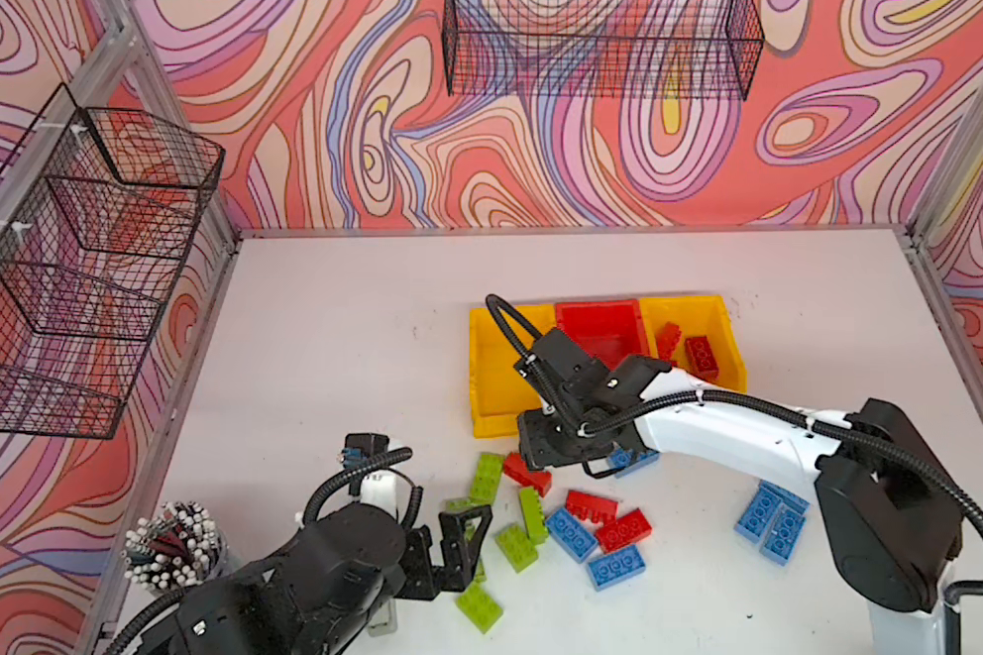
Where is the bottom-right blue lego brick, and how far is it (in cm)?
(781, 539), 88.3 cm
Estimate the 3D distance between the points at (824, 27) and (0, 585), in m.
1.202
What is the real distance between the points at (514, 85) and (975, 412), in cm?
81.4
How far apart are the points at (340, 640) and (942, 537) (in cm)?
44.3
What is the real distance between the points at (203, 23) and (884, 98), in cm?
99.2
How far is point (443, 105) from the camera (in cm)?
111.5
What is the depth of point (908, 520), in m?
0.503
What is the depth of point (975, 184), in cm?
114.8
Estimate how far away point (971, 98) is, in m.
1.100
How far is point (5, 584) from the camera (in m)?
0.756
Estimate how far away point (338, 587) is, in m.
0.506
